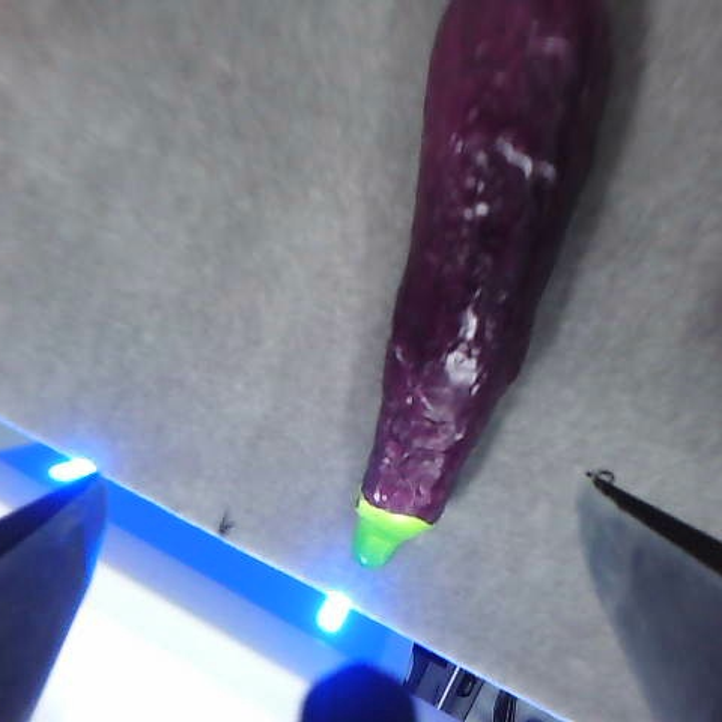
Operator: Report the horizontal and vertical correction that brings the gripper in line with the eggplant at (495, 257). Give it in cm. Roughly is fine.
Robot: 3 centimeters right, 4 centimeters up
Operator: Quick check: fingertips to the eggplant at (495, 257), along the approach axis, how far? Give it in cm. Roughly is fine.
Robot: 4 centimeters
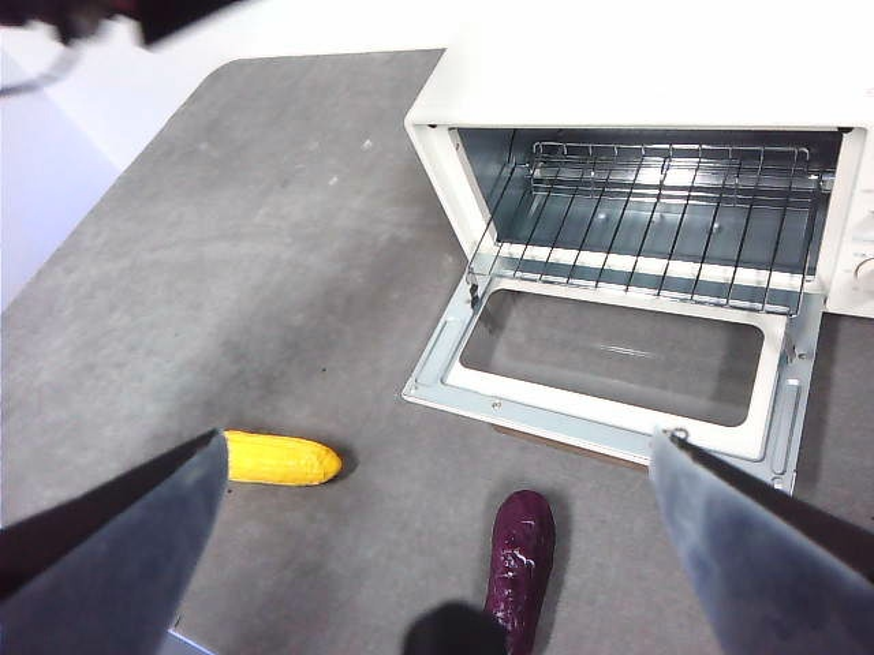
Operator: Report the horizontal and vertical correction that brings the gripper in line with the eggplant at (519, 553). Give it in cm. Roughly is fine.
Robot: 5 centimeters right, 22 centimeters down
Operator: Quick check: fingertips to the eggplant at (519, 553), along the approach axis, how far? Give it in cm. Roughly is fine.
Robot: 21 centimeters
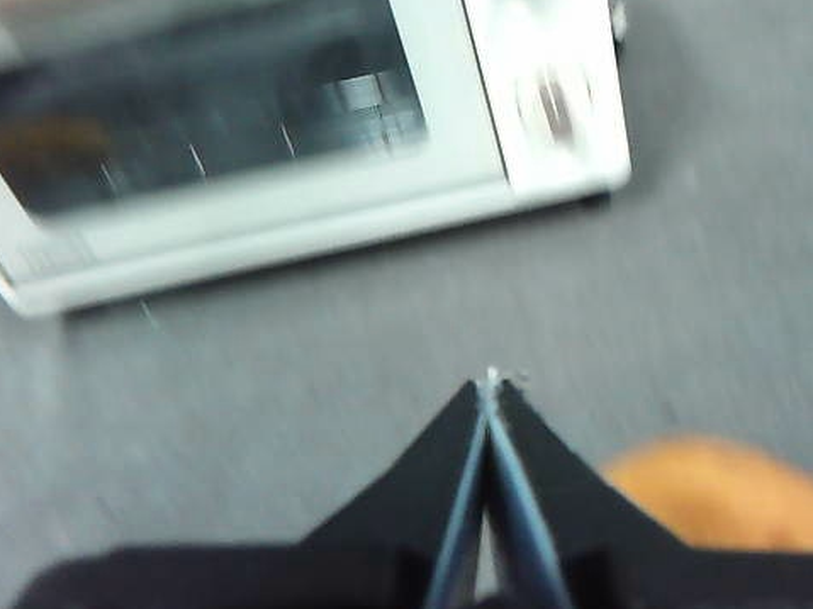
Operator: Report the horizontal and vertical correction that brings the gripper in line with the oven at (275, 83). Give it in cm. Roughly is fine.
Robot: 10 centimeters left, 1 centimeter up
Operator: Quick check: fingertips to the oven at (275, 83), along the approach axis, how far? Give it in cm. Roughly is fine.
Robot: 25 centimeters
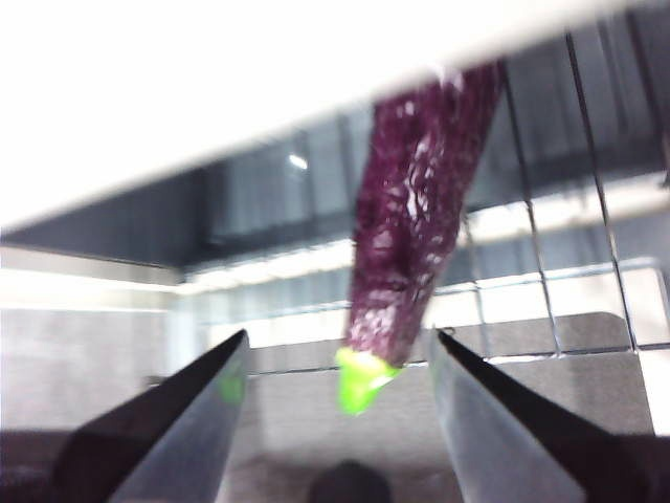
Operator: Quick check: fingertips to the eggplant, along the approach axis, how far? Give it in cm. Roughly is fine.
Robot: 3 centimeters
